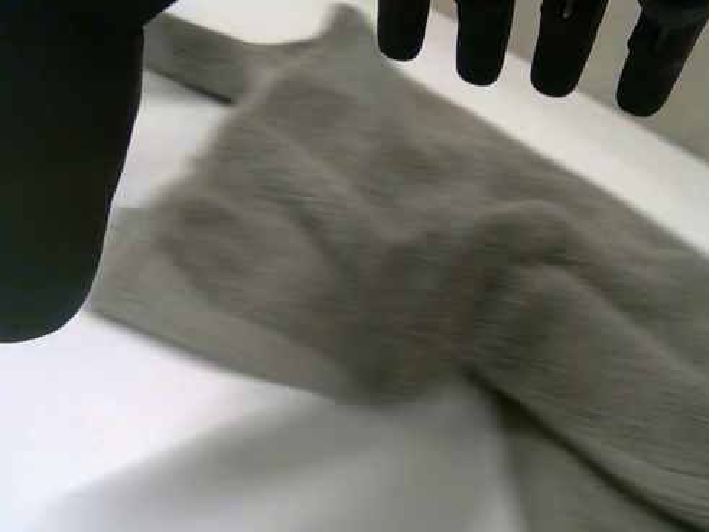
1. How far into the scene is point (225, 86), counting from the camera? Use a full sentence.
In this image, the depth of point (225, 86) is roughly 42.5 cm.
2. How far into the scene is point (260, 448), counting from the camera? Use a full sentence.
In this image, the depth of point (260, 448) is roughly 22.4 cm.
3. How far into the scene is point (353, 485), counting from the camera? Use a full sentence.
In this image, the depth of point (353, 485) is roughly 22.3 cm.
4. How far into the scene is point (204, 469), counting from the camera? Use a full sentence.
In this image, the depth of point (204, 469) is roughly 21.3 cm.
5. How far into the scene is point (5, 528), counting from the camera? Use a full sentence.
In this image, the depth of point (5, 528) is roughly 18.5 cm.
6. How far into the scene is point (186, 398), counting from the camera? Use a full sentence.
In this image, the depth of point (186, 398) is roughly 23.2 cm.
